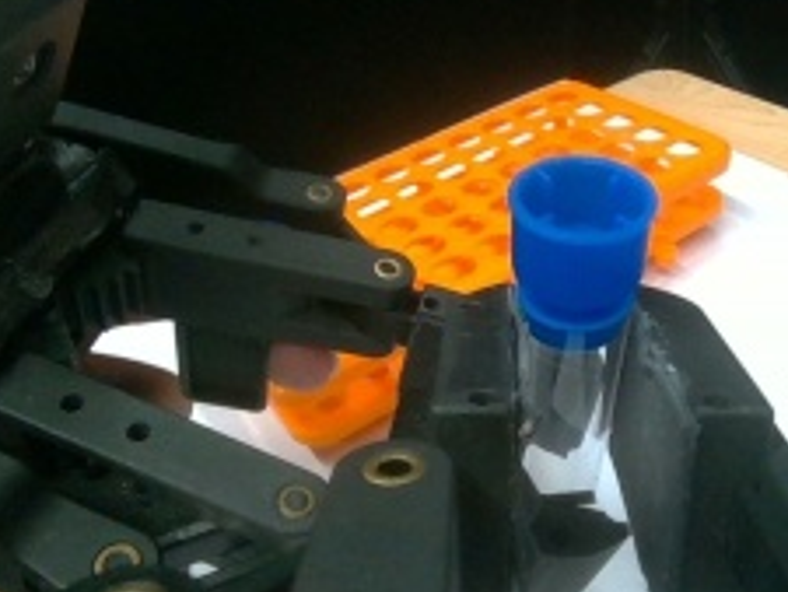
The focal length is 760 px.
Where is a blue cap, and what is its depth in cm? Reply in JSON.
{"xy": [583, 201], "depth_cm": 7.4}
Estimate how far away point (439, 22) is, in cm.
125.6
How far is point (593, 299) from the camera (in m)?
0.073
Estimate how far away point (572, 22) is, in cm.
150.0
